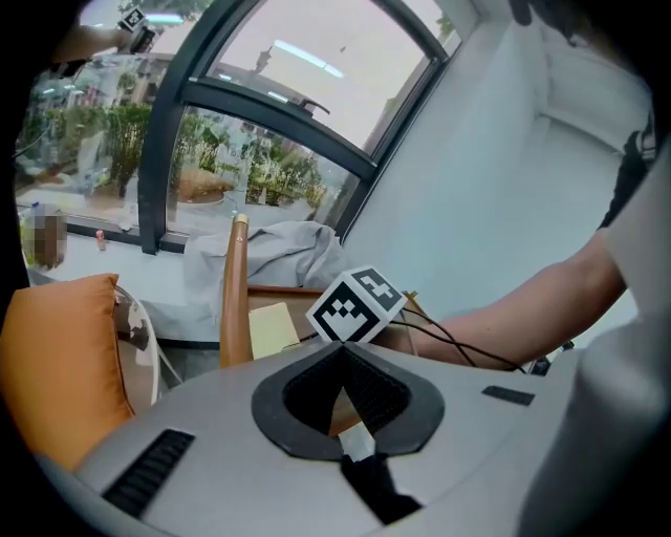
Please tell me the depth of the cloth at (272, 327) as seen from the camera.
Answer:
Around 0.237 m.
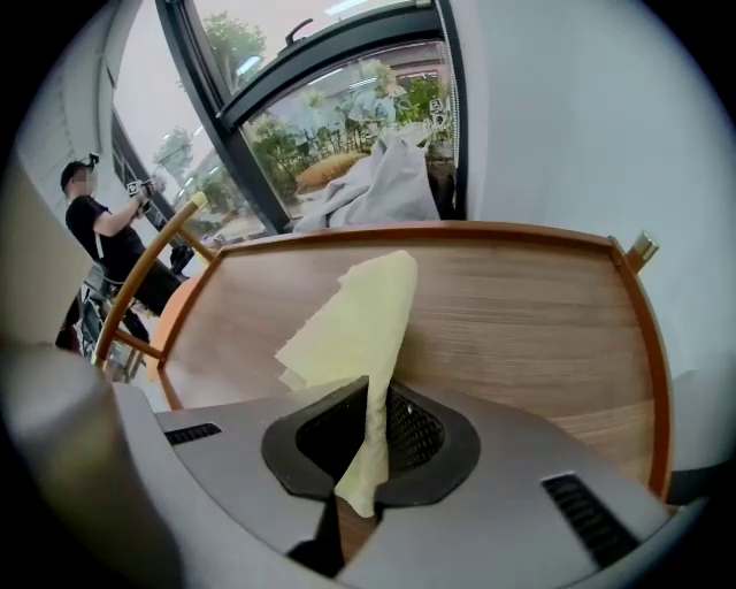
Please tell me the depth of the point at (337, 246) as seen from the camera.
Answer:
Around 0.198 m.
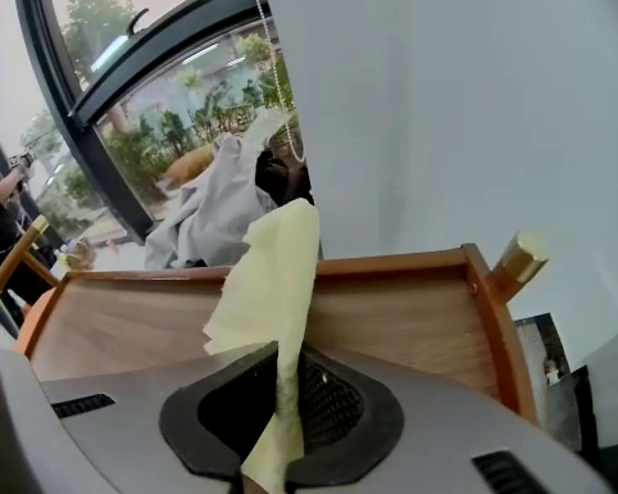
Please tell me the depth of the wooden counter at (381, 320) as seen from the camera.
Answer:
Around 0.114 m.
